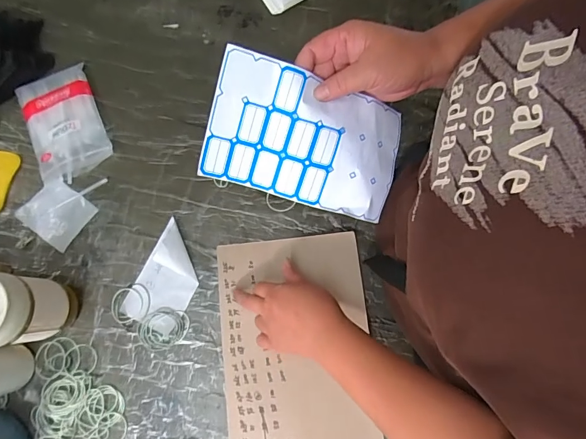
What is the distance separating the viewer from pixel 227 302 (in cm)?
53.9

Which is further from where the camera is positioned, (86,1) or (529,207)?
(86,1)

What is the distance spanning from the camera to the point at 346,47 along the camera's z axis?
1.123 feet

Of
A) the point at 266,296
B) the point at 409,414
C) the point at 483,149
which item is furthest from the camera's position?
the point at 266,296

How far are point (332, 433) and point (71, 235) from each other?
1.519ft

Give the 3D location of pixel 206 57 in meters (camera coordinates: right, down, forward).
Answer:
(-0.144, -0.266, 0.621)

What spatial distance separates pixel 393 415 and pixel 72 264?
0.473 m

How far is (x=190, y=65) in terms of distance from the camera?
0.619 meters

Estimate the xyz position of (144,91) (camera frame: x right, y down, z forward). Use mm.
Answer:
(-242, -208, 606)

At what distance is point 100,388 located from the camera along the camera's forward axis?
0.508 metres

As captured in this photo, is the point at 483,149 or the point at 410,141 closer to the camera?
the point at 483,149

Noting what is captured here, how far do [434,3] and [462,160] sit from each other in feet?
1.704

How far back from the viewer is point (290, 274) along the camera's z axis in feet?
1.593

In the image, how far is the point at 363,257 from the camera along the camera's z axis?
55.4 cm

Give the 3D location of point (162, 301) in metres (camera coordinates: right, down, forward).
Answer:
(-0.188, 0.118, 0.540)

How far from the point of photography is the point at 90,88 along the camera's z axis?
1.950 feet

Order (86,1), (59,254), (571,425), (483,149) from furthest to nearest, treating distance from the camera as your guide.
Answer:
(86,1), (59,254), (483,149), (571,425)

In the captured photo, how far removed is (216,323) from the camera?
0.537 metres

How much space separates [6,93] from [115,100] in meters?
0.167

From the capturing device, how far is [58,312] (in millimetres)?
476

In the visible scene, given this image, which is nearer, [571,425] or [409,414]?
[571,425]

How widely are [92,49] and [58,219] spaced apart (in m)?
0.291

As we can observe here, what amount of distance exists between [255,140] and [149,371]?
364 millimetres
